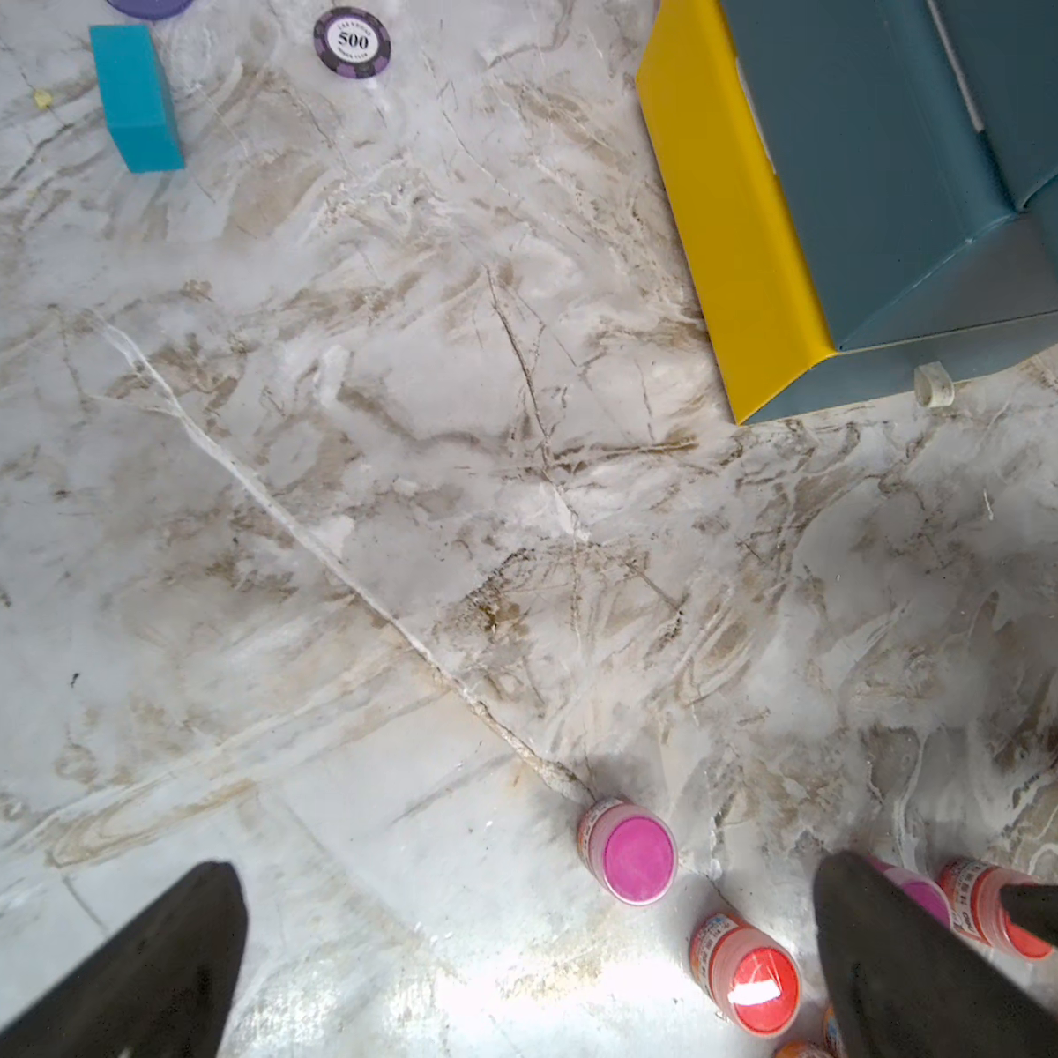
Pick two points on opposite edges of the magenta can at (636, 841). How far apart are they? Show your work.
True size ≈ 3.2 cm
Opposite edges: (598, 880), (658, 819)
Apparent size = √((658 − 598)² + (880 − 819)²) = 86 px
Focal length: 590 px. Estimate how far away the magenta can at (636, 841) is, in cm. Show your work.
Depth = focal length × true size / apparent size = 590 × 3.2 / 86 = 22.0 cm
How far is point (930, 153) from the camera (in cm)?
18.9
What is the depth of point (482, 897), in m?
0.251
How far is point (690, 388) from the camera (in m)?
0.315
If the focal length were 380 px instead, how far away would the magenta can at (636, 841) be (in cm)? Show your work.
Depth = focal length × true size / apparent size = 380 × 3.2 / 86 = 14.1 cm
